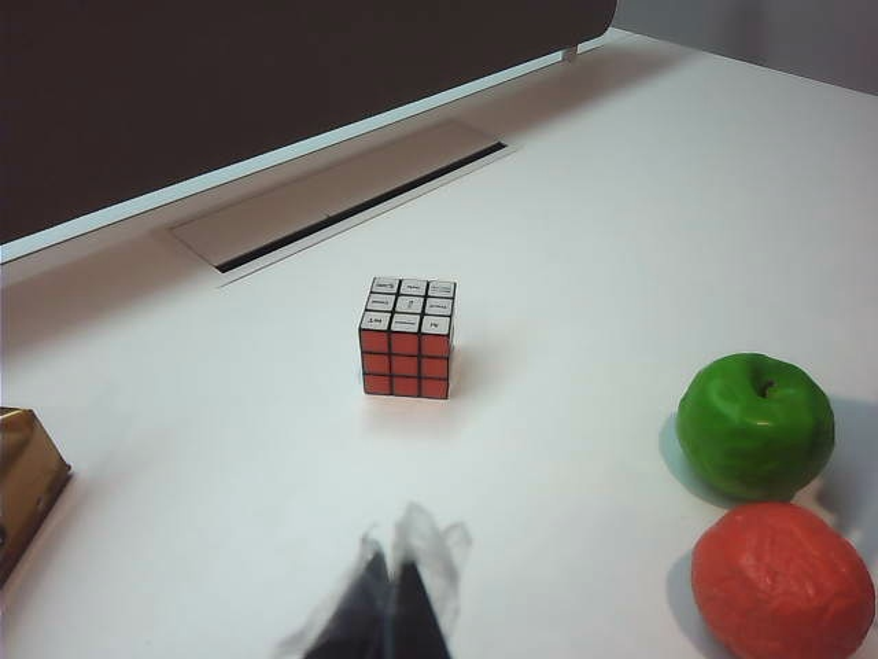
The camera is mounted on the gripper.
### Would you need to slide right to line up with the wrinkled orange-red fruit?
Yes.

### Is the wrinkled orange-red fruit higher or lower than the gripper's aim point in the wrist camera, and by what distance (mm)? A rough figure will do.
Down: 135 mm.

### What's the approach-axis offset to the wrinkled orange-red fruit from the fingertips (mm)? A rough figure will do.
Roughly 109 mm.

